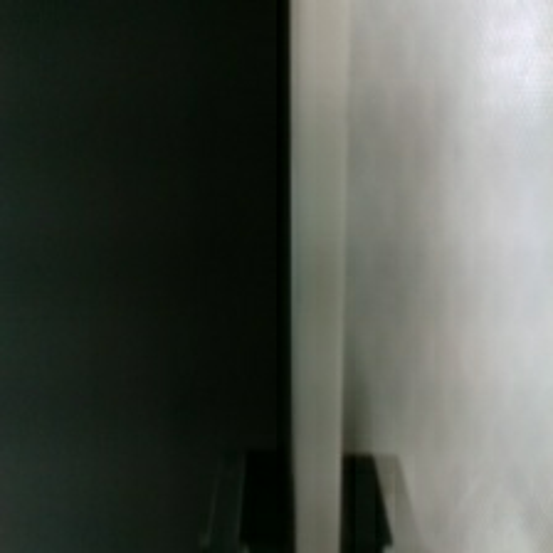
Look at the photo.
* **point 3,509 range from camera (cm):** 13.1
